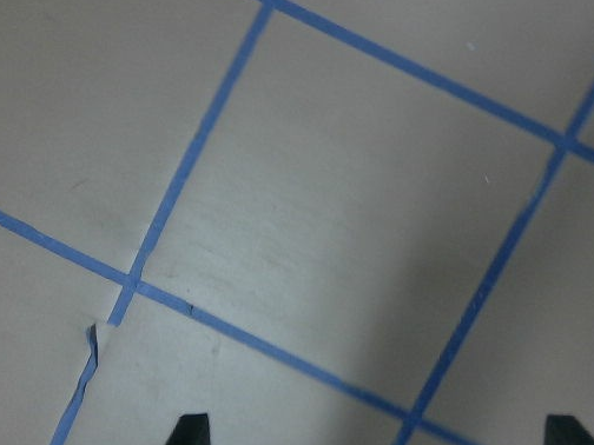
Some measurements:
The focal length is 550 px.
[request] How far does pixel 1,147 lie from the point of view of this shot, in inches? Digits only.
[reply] 18.2
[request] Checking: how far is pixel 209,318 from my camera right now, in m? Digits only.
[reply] 0.452
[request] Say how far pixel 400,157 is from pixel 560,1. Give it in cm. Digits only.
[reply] 16.3
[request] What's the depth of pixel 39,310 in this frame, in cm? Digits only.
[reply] 47.5
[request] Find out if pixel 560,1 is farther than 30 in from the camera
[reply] no
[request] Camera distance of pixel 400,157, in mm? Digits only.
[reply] 420
